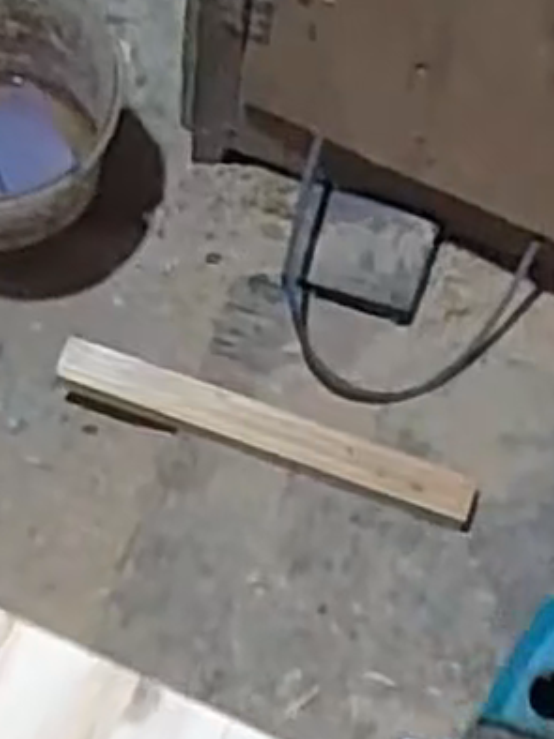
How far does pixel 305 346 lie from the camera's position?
1.178 metres

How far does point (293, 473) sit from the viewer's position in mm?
1134

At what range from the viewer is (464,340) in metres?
1.192

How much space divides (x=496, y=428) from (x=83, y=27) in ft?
1.530

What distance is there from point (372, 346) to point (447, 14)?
328 mm

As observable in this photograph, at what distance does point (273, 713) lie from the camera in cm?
107.3

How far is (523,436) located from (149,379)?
0.313 m

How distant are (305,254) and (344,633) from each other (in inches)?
12.46

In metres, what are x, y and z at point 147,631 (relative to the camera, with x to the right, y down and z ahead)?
(-0.101, 0.204, 1.088)

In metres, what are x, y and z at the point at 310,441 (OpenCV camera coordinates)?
(0.027, 0.058, 1.122)

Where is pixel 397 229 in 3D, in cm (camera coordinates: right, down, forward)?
(10.0, -11.7, 118.2)

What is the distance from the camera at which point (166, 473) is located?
115.2 centimetres

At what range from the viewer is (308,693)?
3.551 ft

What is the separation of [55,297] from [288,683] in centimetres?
39.4

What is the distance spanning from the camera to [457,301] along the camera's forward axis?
47.08 inches

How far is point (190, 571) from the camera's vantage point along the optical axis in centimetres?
111.4

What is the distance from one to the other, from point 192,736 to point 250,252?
979 mm

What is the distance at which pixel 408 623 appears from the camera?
3.648 feet
